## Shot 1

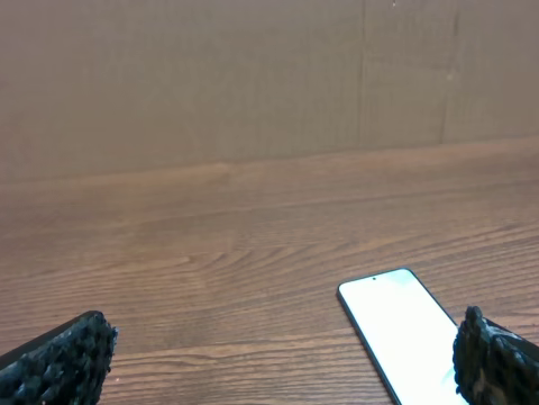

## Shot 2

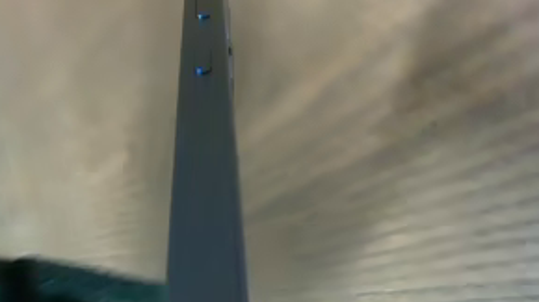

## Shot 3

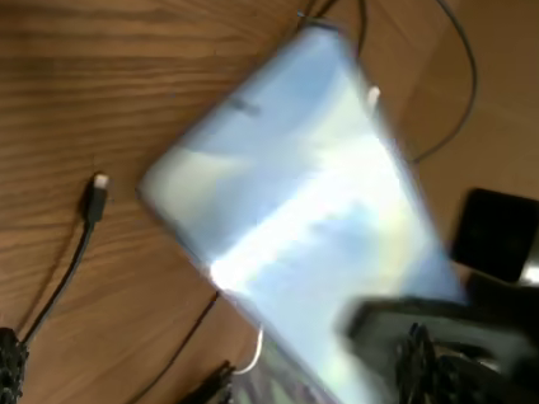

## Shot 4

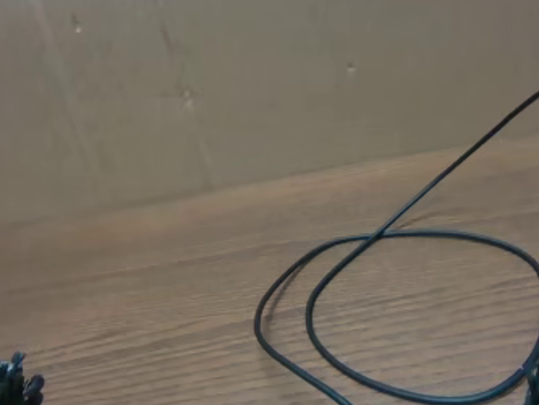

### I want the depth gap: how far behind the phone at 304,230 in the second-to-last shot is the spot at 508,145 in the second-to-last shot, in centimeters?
72.8 centimetres

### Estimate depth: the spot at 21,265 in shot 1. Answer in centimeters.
42.5 centimetres

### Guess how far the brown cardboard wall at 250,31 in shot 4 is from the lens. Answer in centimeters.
57.6 centimetres

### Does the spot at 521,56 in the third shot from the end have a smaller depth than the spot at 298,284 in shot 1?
yep

